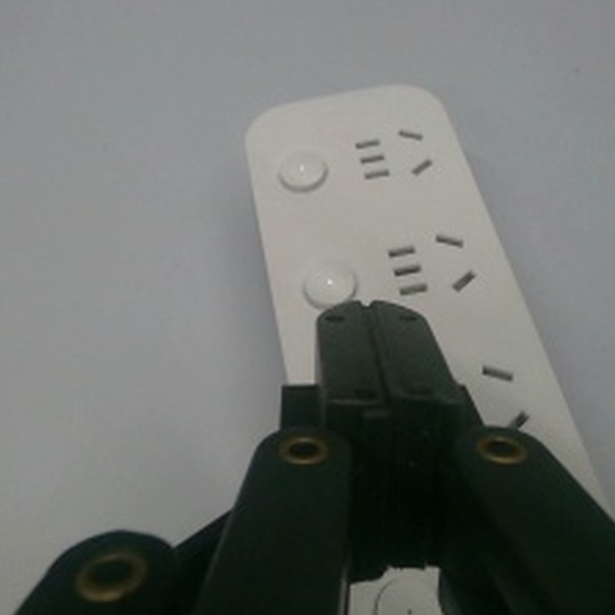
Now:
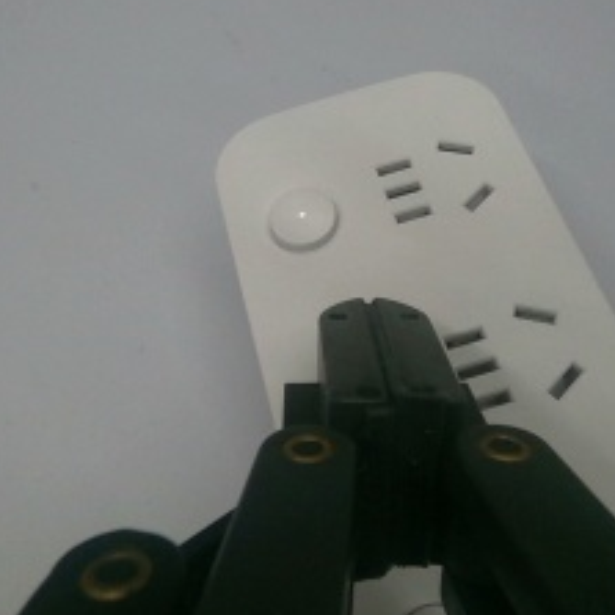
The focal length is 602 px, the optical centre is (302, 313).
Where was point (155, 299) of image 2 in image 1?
[189, 232]
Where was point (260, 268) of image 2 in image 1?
[271, 201]
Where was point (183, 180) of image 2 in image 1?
[215, 152]
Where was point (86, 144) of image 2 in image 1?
[143, 121]
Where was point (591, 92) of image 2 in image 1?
[521, 114]
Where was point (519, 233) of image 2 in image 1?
[446, 191]
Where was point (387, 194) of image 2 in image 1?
[361, 160]
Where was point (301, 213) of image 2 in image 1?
[302, 167]
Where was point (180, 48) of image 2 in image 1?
[219, 57]
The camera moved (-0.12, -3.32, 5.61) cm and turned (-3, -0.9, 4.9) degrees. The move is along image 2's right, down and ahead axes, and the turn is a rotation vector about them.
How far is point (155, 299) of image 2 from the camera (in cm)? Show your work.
Match in image 1: (189, 232)
Lens distortion: small
Without the rotation = (189, 232) rotated by (3, 0.9, -4.9) degrees = (190, 210)
Shift in y = 210 - 299 = -89 px
Pixels from centre = 210 - 313 = -103 px
Depth = (focal length * move down - pixels from centre * move ahead) / shift = (602 * (-3.32) - (-103) * 5.61) / (-89) = (-1998.64 - (-577.83)) / (-89) = -1420.81 / (-89) = 16.0 cm
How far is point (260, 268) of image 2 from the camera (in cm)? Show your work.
Match in image 1: (271, 201)
Lens distortion: small
Without the rotation = (271, 201) rotated by (3, 0.9, -4.9) degrees = (269, 171)
Shift in y = 171 - 268 = -97 px
Pixels from centre = 171 - 313 = -142 px
Depth = (focal length * move down - pixels from centre * move ahead) / shift = (602 * (-3.32) - (-142) * 5.61) / (-97) = (-1998.64 - (-796.62)) / (-97) = -1202.02 / (-97) = 12.4 cm
